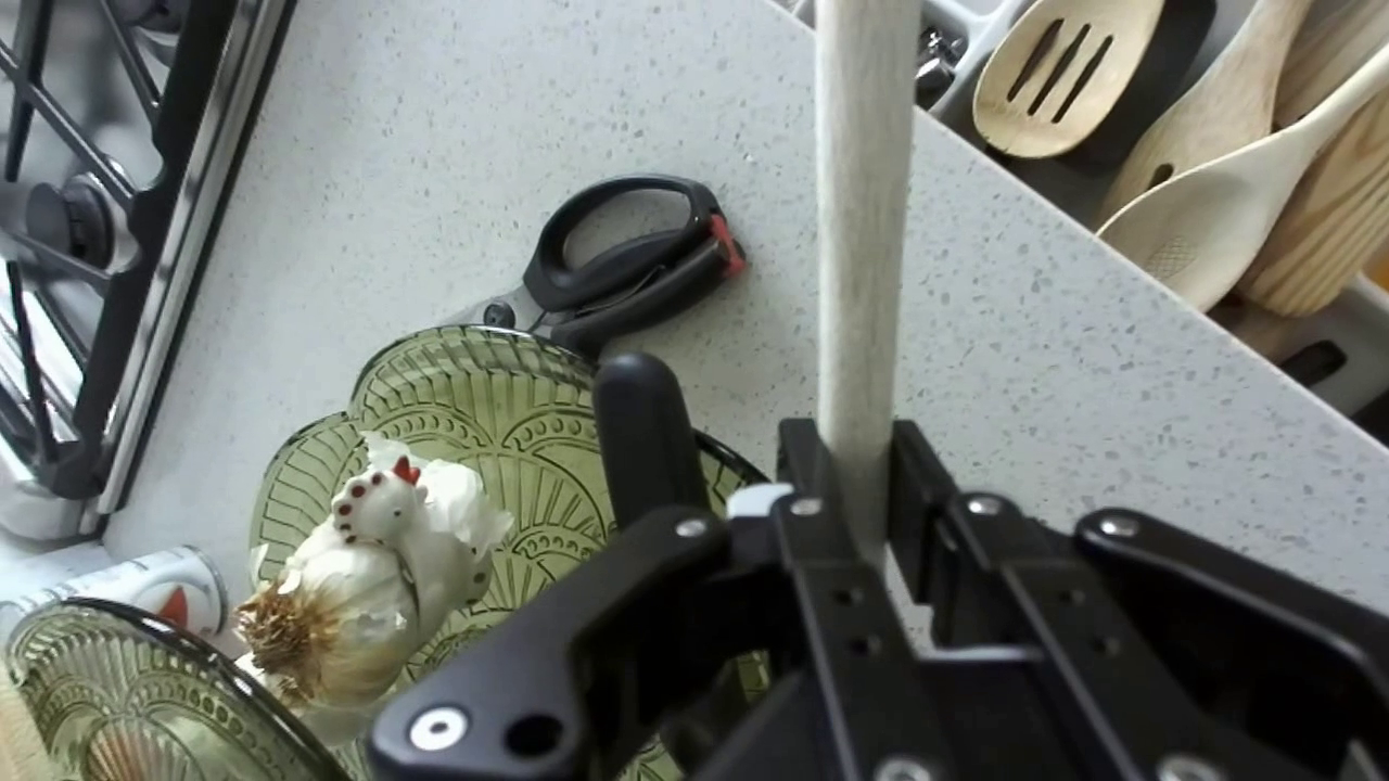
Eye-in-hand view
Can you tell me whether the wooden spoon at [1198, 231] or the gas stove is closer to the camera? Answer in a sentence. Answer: For the wooden spoon at [1198, 231] versus the gas stove, closer to the camera is the wooden spoon.
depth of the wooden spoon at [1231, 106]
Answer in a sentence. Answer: The scene depth at the wooden spoon at [1231, 106] is 0.335 m.
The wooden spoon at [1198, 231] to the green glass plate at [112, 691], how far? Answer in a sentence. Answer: Going straight from the wooden spoon at [1198, 231] to the green glass plate at [112, 691] covers 0.407 m.
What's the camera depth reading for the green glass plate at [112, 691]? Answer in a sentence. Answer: From the lens, the green glass plate at [112, 691] is about 0.203 m away.
